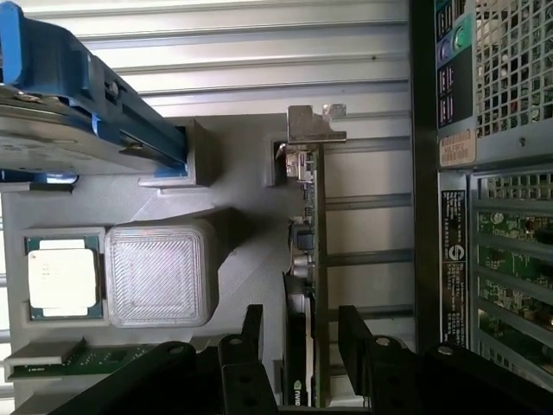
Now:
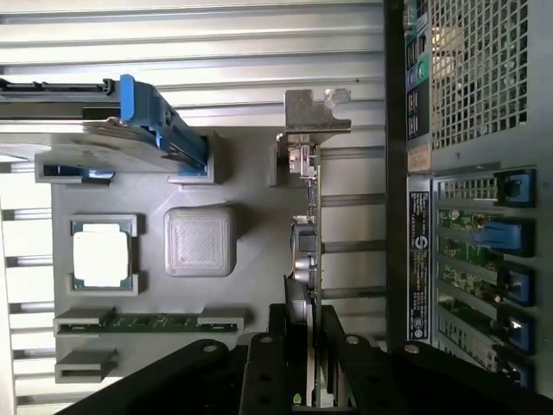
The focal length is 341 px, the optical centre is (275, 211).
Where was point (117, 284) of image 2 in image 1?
[84, 312]
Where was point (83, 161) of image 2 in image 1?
[27, 162]
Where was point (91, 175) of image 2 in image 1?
[49, 180]
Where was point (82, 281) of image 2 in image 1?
[41, 310]
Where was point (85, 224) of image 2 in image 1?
[42, 240]
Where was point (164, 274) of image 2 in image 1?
hidden
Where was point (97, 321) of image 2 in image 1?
[59, 360]
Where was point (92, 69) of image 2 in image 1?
hidden
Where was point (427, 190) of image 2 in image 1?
[463, 189]
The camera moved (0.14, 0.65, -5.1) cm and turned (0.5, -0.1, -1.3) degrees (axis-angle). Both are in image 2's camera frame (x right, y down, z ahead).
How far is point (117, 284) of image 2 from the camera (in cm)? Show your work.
Same point in image 1: (84, 312)
Lens distortion: small
Without the rotation = (84, 312) rotated by (-0.5, 0.1, 1.3) degrees = (82, 311)
Disparity in x = 82 - 117 = -35 px
Pixels from centre = 82 - 275 = -193 px
Depth = (focal length · move right - pixels from centre · move ahead) / disparity = (341 · 0.14 - (-193) · (-5.1)) / (-35) = (47.74 - 984.3) / (-35) = -936.56 / (-35) = 26.8 cm
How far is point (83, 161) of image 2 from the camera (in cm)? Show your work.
Same point in image 1: (27, 162)
Lens distortion: small
Without the rotation = (27, 162) rotated by (-0.5, 0.1, 1.3) degrees = (29, 160)
Disparity in x = 29 - 83 = -54 px
Pixels from centre = 29 - 275 = -246 px
Depth = (focal length · move right - pixels from centre · move ahead) / disparity = (341 · 0.14 - (-246) · (-5.1)) / (-54) = (47.74 - 1254.6) / (-54) = -1206.86 / (-54) = 22.3 cm
